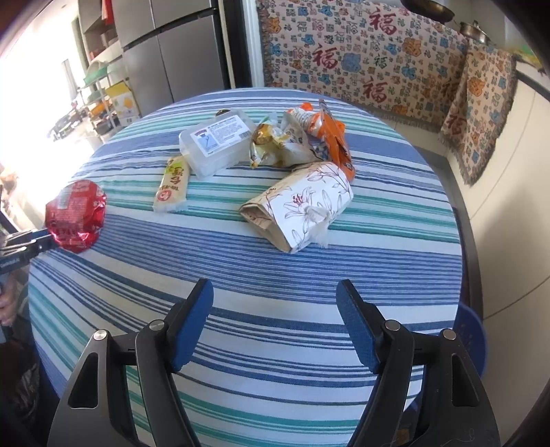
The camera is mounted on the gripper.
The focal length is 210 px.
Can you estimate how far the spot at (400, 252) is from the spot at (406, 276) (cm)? 2.4
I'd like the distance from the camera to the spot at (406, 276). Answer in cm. 15.2
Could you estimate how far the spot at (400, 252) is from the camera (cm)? 16.5
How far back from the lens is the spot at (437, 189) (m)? 0.212
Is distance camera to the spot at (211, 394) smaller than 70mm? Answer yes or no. No.
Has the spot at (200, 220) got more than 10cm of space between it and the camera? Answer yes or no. Yes.
